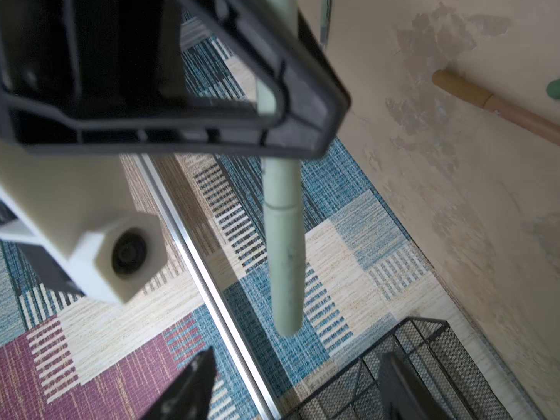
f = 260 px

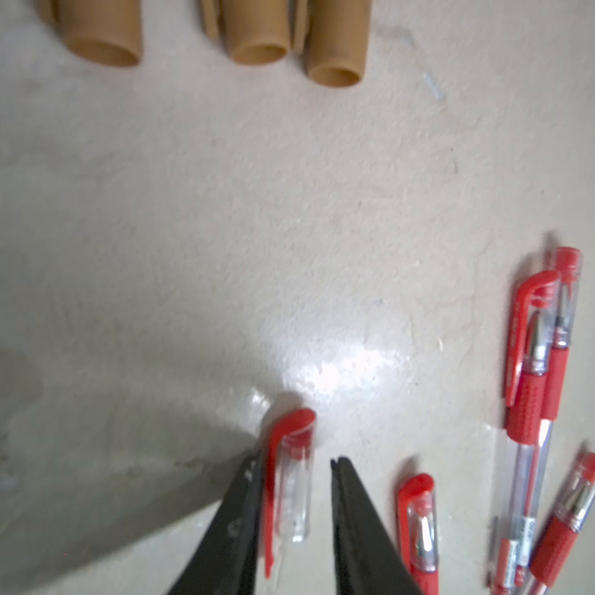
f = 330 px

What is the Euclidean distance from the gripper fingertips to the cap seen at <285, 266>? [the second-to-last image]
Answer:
The Euclidean distance from the gripper fingertips to the cap seen at <285, 266> is 3.6 centimeters.
